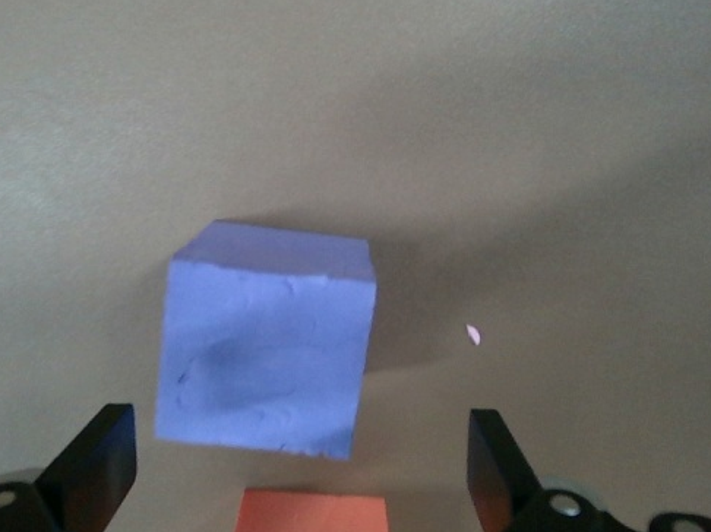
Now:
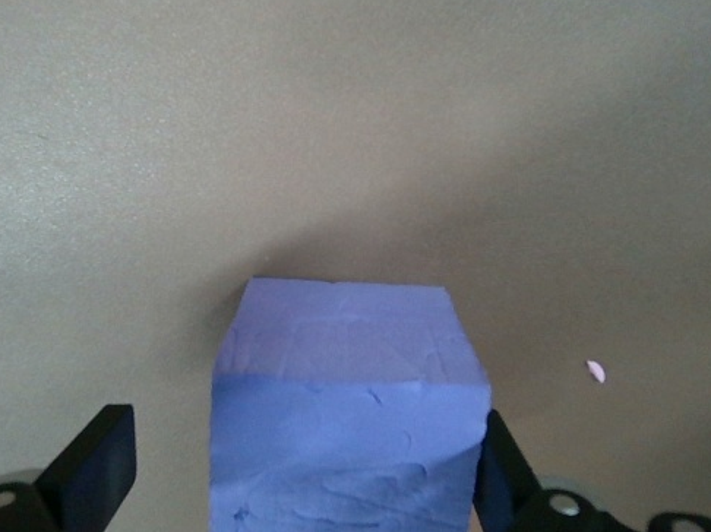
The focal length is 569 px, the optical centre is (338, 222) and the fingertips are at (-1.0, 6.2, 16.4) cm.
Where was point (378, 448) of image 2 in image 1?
[291, 329]
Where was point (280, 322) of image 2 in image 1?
[229, 242]
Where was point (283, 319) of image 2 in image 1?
[231, 241]
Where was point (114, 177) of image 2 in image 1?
[101, 135]
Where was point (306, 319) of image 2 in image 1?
[250, 243]
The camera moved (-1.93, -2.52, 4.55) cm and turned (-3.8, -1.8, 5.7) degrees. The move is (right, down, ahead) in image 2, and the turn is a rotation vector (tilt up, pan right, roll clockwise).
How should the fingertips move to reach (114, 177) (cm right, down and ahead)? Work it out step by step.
Match in image 1: (101, 135)
Lens distortion: small
Without the rotation = (101, 135) rotated by (3.8, 1.8, -5.7) degrees = (110, 121)
Parallax in y = 121 − 177 = -56 px
Pixels from centre = 121 − 222 = -101 px
Depth = (focal length × move down − pixels from centre × move ahead) ÷ parallax = (569 × (-2.52) − (-101) × 4.55) ÷ (-56) = (-1433.88 − (-459.55)) ÷ (-56) = -974.33 ÷ (-56) = 17.4 cm
Right of the camera = (x − centre x) × depth ÷ focal length = (114 − 338) × 17.4 ÷ 569 = -6.8 cm
Down from the camera = (y − centre y) × depth ÷ focal length = (177 − 222) × 17.4 ÷ 569 = -1.4 cm
From the fingertips = (right, down, depth) − fingertips = (-6.8, -1.4, 17.4) − (-1.0, 6.2, 16.4) = (-5.8, -7.6, 1.0) cm
Between the fingers? no
